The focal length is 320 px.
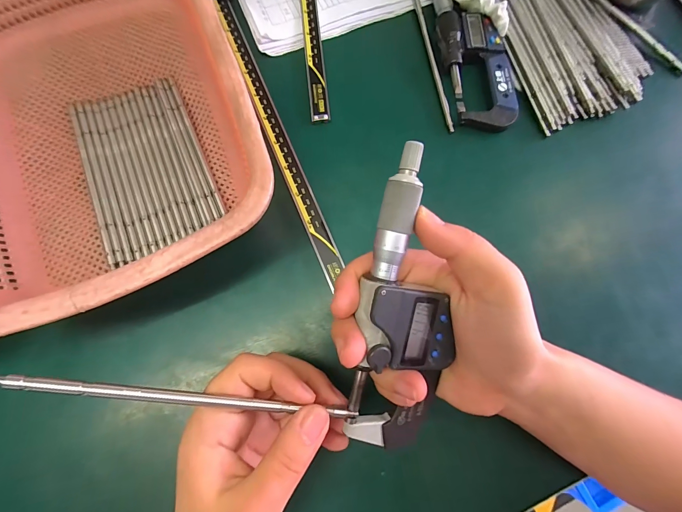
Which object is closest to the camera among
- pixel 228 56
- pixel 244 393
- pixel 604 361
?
pixel 244 393

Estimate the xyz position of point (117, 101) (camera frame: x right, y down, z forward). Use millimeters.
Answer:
(-192, -134, 278)

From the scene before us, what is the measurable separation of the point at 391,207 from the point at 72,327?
0.828ft

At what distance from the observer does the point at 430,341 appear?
168 mm

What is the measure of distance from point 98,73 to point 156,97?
5.9 centimetres

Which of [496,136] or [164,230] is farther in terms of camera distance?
[496,136]

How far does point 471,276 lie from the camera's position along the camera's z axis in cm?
15.6

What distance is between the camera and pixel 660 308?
9.63 inches

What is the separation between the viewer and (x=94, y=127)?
0.885ft

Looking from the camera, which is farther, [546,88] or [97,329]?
[546,88]

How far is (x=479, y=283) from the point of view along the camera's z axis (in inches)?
6.05

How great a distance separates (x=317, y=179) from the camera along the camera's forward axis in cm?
26.4

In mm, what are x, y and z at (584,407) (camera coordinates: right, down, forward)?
(120, 74, 161)

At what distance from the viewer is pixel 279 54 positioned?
0.294m

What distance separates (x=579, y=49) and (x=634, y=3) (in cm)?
8.4

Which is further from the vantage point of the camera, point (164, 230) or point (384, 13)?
point (384, 13)

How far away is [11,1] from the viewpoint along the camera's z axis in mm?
262

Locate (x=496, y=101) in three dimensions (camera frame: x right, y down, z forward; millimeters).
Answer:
(132, -131, 271)

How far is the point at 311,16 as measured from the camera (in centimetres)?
29.7

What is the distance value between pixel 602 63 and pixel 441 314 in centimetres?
27.6

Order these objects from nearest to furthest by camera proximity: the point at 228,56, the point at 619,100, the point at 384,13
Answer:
1. the point at 228,56
2. the point at 619,100
3. the point at 384,13

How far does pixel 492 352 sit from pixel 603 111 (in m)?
0.255

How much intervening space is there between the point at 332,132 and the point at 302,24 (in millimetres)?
113
